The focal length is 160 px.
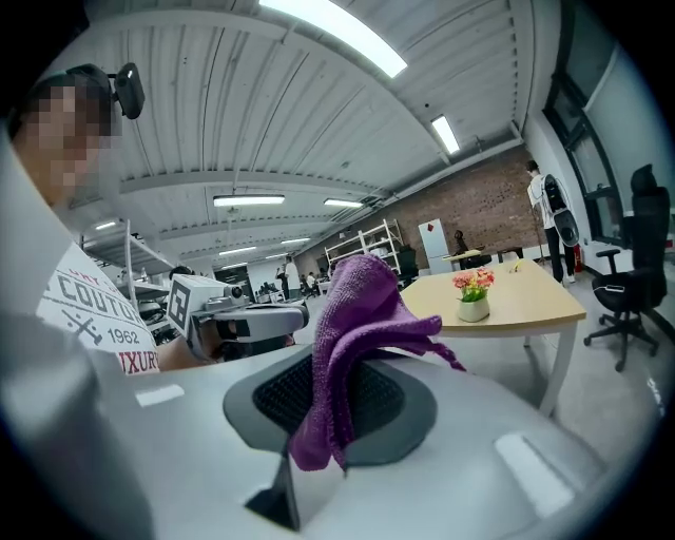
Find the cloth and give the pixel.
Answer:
(358, 317)

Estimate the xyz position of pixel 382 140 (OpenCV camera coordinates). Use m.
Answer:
(0.874, -2.229, 2.284)

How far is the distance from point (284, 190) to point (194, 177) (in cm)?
174.9

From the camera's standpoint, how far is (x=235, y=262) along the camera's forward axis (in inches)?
212.44

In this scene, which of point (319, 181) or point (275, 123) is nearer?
point (275, 123)

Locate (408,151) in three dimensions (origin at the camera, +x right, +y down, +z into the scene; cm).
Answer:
(158.0, -242.0, 267.9)

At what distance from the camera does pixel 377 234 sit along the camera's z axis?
17.059 feet

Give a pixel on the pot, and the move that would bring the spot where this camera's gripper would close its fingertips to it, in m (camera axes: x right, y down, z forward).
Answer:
(474,310), offset (0.570, 0.116, 0.392)

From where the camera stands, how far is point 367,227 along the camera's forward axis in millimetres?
5709

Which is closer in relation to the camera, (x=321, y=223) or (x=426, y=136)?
(x=426, y=136)

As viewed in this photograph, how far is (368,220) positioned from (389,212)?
2.984ft

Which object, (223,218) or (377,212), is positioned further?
(377,212)

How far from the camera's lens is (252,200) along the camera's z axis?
2478 mm

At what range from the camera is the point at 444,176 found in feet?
10.758

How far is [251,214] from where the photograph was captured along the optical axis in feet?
12.363

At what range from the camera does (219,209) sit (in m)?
2.970

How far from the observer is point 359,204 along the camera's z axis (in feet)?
13.325

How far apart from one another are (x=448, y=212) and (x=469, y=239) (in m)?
0.893

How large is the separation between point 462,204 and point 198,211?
6126 millimetres
